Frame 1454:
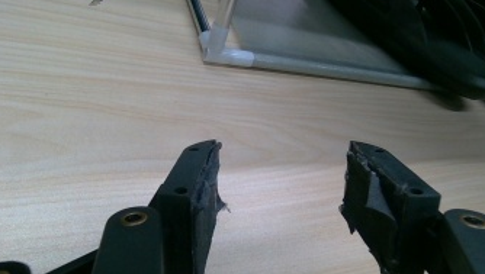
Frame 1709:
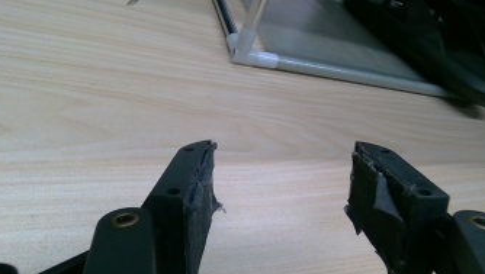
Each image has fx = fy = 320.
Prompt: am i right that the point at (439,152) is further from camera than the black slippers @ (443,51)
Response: Nope.

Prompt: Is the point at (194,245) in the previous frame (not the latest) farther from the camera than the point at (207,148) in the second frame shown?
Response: Nope.

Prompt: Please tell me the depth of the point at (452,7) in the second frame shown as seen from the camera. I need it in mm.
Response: 383

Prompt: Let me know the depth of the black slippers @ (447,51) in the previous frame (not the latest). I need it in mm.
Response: 317

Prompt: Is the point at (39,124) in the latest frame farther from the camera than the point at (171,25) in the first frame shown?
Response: Nope.

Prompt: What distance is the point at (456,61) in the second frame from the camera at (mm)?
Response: 309

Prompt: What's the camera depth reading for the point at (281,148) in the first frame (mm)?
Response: 190

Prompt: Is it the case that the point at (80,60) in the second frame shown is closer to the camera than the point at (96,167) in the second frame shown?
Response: Nope.

